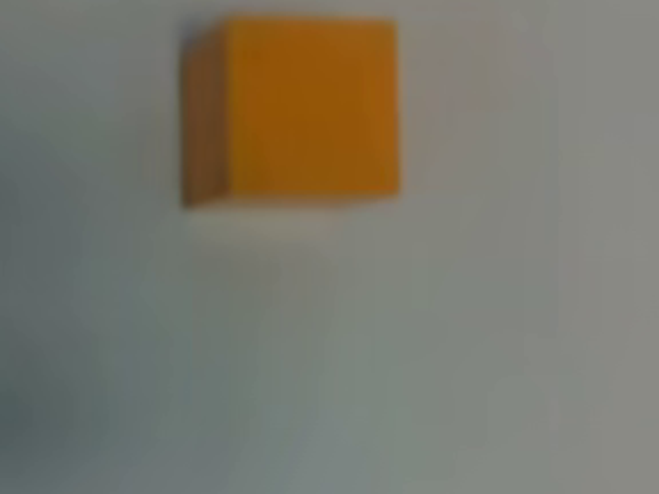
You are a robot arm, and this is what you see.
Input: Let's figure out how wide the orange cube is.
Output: 5.0cm
